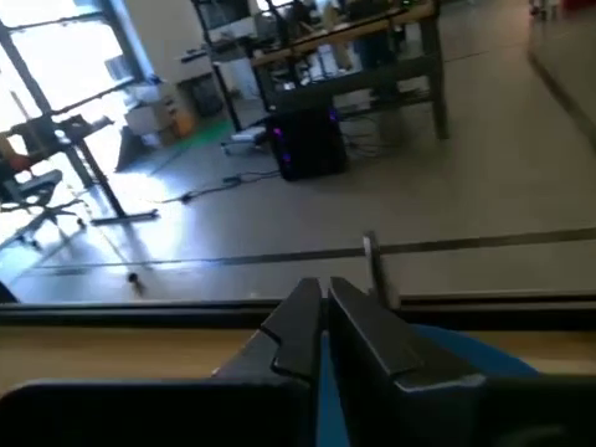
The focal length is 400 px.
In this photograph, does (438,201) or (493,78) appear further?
(493,78)

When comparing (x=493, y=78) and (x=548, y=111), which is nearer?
(x=548, y=111)

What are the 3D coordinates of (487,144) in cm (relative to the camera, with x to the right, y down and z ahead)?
(124.5, -52.0, 268.7)

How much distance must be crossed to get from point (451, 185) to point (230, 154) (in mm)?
2392

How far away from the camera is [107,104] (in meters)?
4.503

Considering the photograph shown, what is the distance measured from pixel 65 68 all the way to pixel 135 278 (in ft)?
9.507

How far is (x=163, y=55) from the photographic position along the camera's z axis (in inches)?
181.40

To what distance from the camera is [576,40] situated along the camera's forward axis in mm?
4081

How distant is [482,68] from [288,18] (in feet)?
7.447

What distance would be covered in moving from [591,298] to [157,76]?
5.122 m

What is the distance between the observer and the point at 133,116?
467.3 cm

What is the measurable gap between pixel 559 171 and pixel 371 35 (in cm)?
158.2

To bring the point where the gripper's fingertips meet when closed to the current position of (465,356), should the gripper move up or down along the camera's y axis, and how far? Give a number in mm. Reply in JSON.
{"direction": "down", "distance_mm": 69}

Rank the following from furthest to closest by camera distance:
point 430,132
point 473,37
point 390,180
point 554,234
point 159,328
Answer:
point 473,37, point 430,132, point 390,180, point 554,234, point 159,328

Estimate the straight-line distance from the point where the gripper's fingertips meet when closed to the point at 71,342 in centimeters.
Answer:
43.7

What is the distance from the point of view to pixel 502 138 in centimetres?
269.6

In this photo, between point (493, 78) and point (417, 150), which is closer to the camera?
point (417, 150)

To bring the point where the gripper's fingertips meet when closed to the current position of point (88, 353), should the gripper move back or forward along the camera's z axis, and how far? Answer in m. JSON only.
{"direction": "forward", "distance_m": 0.304}

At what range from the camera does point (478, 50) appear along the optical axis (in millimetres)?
4722

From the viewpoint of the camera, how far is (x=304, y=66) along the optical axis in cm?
330.9

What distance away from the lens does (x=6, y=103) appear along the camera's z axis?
3.118m

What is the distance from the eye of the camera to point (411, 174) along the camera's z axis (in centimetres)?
261.8

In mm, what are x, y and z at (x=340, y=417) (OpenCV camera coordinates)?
(28, 128, 265)

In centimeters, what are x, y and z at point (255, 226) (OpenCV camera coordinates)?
(-27.7, 2.0, 259.3)

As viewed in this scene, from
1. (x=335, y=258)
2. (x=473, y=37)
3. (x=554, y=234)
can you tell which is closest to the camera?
(x=554, y=234)

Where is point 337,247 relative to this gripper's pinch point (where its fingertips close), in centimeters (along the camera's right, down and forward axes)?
(19.5, 10.7, 201.3)

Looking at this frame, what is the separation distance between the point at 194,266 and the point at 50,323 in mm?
1925
